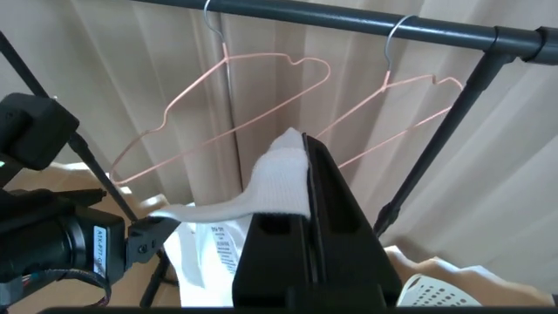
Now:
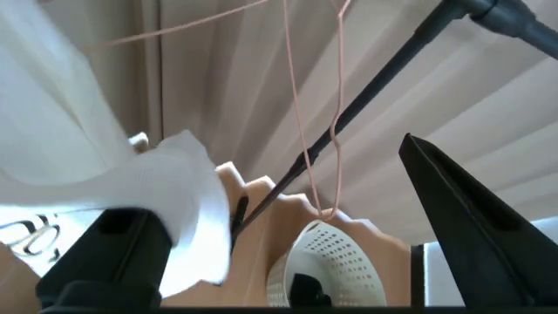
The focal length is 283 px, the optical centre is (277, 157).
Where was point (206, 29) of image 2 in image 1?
[271, 113]
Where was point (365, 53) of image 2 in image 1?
[424, 98]
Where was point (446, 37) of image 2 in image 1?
[508, 64]
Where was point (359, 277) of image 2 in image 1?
out of view
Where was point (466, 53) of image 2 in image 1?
[539, 72]
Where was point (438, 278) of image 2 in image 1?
out of view
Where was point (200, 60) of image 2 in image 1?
[270, 139]
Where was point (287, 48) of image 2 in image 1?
[345, 111]
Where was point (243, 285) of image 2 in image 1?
out of view
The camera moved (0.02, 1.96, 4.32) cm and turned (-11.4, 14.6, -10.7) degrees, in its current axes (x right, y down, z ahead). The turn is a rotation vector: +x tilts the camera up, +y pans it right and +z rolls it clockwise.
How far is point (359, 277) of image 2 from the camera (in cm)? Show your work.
Same point in image 1: out of view, so can't triangulate
Estimated depth ≈ 114.8 cm
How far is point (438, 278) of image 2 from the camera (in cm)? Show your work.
Same point in image 1: out of view, so can't triangulate
Estimated depth ≈ 133.9 cm
